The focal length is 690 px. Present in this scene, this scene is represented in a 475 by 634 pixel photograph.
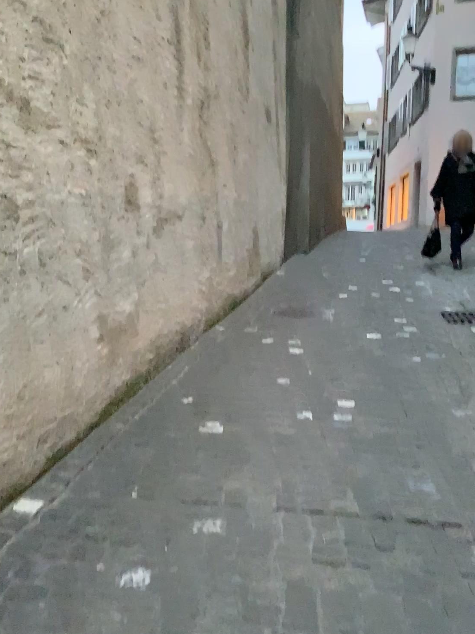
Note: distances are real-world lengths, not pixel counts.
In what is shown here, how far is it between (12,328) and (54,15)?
1221 mm

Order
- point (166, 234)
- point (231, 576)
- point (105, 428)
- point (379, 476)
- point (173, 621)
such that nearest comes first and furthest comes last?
1. point (173, 621)
2. point (231, 576)
3. point (379, 476)
4. point (105, 428)
5. point (166, 234)

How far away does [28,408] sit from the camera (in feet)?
8.05

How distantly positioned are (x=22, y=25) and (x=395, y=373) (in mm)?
2550

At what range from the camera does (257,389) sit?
3520mm

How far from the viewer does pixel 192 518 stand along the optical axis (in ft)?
7.42

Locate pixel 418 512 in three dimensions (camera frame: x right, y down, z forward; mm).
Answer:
(619, 668, 2347)

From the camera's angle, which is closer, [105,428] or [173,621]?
[173,621]

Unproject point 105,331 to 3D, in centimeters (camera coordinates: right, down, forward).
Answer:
(-60, 7, 314)

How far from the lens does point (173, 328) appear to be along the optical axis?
13.7ft

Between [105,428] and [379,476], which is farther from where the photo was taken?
[105,428]

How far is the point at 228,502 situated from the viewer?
238 centimetres

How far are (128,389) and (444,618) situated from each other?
2017 mm

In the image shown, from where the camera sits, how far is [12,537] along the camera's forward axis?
210 cm

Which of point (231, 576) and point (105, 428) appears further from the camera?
point (105, 428)

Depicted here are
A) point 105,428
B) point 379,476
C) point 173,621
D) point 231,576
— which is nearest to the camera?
point 173,621

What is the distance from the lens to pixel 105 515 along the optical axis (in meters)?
2.27

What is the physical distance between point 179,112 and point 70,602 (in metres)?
3.16

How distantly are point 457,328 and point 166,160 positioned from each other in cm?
240

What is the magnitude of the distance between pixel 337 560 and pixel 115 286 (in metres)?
1.72

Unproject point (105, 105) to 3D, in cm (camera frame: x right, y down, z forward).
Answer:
(-59, -95, 310)

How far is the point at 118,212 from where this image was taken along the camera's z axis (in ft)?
10.7

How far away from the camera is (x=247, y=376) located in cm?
371
